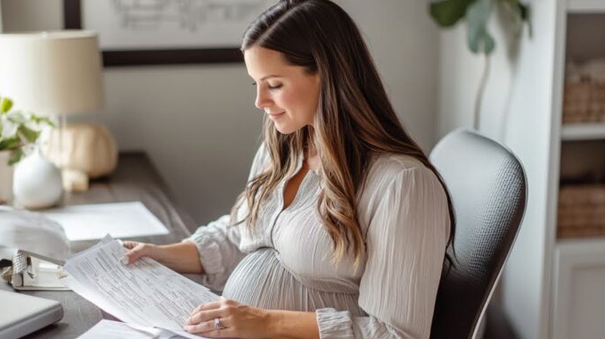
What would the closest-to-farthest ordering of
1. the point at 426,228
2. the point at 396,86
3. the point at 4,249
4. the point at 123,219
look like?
the point at 426,228 → the point at 4,249 → the point at 123,219 → the point at 396,86

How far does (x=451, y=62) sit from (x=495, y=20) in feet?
1.21

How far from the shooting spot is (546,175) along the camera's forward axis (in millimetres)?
2538

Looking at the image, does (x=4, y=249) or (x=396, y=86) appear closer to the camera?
(x=4, y=249)

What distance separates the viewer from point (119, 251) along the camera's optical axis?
1.65m

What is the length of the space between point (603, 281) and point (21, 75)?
1717 mm

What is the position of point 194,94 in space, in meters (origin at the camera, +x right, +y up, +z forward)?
(-0.36, 0.25, 3.00)

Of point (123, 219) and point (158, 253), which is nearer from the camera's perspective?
point (158, 253)

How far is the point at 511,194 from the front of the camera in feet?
4.94

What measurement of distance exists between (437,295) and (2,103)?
113 cm

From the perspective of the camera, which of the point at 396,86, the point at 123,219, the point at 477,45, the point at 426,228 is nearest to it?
the point at 426,228

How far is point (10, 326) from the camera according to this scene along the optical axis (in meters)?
1.28

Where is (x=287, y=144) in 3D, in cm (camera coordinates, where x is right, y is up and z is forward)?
(-3, 5, 173)

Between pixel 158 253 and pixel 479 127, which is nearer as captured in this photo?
pixel 158 253

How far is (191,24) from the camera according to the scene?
2.95 metres

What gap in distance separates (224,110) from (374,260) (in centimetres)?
169

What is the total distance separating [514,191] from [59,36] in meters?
1.42

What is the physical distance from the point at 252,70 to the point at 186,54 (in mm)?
1470

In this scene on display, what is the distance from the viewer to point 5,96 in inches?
93.9

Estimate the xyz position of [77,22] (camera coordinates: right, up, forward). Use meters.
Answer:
(-0.71, 0.46, 2.83)

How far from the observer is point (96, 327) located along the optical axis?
135 cm

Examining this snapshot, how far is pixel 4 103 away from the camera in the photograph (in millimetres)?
2115

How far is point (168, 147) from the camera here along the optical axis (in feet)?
9.95
